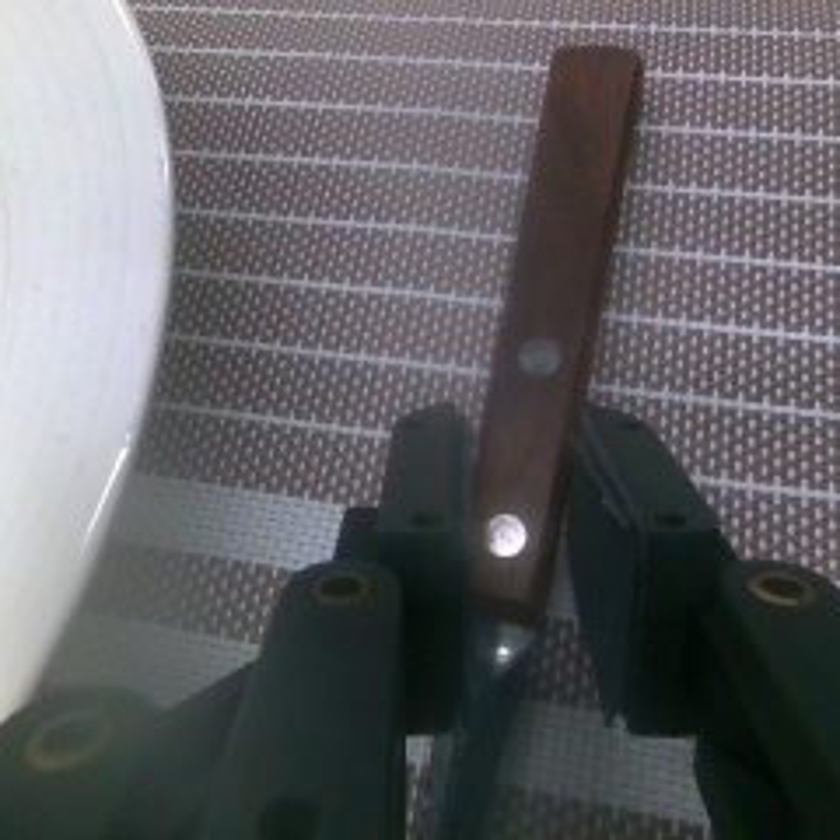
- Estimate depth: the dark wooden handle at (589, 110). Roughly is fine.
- 0.13 m
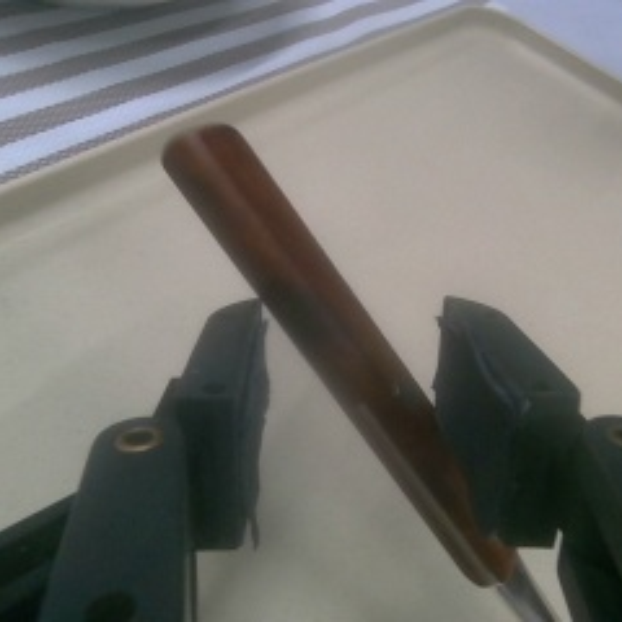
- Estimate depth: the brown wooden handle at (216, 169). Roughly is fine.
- 0.08 m
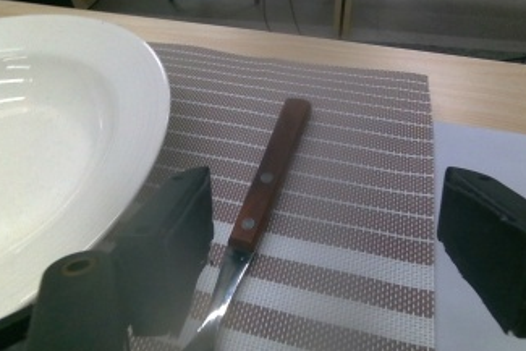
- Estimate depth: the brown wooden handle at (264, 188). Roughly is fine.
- 0.17 m
